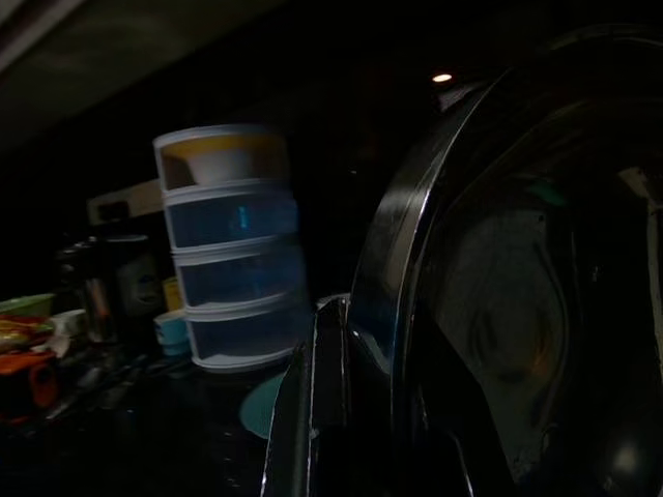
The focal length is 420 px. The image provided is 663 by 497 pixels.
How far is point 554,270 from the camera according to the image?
14.2 centimetres

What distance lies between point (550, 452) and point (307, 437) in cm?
11.9

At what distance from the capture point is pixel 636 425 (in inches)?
5.69

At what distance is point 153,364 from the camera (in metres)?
0.812

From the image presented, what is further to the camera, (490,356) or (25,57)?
(25,57)

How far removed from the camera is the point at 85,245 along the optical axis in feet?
2.714

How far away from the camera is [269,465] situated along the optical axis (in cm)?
6.3

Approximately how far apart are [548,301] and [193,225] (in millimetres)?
631

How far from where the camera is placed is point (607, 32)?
8.7 centimetres

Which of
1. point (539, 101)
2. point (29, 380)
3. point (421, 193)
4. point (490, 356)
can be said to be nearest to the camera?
point (421, 193)

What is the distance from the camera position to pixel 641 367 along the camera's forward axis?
0.148m

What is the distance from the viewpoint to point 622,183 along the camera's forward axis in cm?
13.6

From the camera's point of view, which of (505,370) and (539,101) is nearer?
(539,101)

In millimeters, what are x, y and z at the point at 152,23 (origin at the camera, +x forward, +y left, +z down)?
(698, 298, -367)

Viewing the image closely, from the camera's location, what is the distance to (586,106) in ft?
0.346

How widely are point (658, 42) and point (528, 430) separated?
0.389 ft

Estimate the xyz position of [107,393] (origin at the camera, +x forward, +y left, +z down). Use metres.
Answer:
(0.729, 0.392, 0.266)

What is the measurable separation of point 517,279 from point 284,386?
94 millimetres

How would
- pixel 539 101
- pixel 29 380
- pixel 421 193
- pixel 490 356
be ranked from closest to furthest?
1. pixel 421 193
2. pixel 539 101
3. pixel 490 356
4. pixel 29 380

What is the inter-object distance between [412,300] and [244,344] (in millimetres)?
705

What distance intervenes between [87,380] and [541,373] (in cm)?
85.0

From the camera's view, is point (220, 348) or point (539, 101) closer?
point (539, 101)

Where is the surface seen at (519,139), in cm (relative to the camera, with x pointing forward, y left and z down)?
(10.1, -4.6, -2.5)
